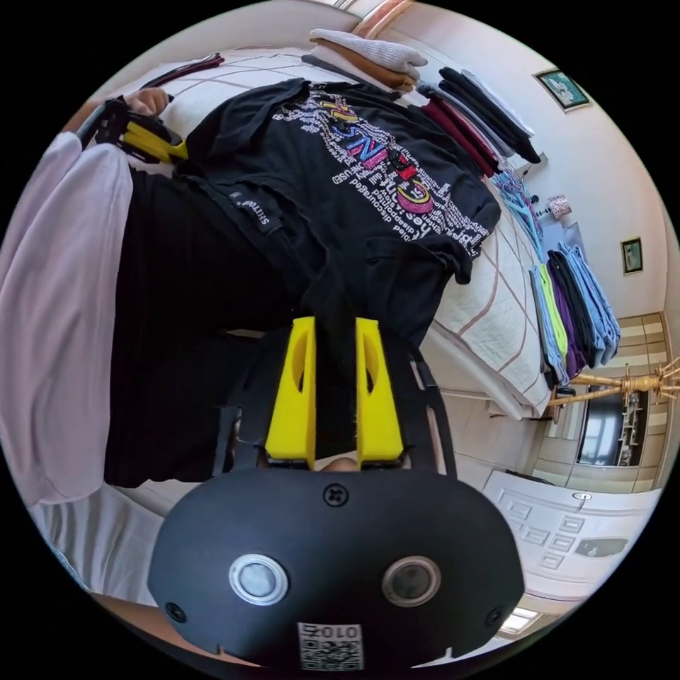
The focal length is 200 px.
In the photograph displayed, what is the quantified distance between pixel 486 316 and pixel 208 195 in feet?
1.637

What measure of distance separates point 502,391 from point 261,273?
74.9cm

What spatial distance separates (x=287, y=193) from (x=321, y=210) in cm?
4.3

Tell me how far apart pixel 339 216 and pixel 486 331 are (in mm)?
377

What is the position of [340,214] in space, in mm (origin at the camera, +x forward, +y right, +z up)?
(205, 2, 155)

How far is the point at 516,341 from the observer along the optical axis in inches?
14.57

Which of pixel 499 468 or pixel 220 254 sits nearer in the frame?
pixel 220 254

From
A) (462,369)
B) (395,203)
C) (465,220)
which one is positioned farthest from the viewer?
(462,369)

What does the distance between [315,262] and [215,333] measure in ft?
0.479

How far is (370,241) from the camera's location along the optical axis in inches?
8.15

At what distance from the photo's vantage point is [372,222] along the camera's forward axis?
0.223 metres

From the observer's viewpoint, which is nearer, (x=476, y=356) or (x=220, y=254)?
(x=220, y=254)

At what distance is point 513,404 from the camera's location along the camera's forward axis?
57.9 centimetres

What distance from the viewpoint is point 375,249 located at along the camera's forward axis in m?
0.205

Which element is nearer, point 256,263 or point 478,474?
point 256,263

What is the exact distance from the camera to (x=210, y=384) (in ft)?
0.567

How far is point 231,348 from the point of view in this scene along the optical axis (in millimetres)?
206

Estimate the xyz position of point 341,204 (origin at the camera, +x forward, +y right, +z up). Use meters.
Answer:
(0.207, 0.004, 0.174)

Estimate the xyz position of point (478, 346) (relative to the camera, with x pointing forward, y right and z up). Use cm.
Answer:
(38.5, 31.8, -0.1)

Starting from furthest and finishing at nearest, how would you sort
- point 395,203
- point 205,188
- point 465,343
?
point 465,343 → point 395,203 → point 205,188

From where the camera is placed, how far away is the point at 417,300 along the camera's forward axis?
234 millimetres

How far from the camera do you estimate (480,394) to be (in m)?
0.806

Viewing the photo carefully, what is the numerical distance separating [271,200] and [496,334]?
0.484 meters
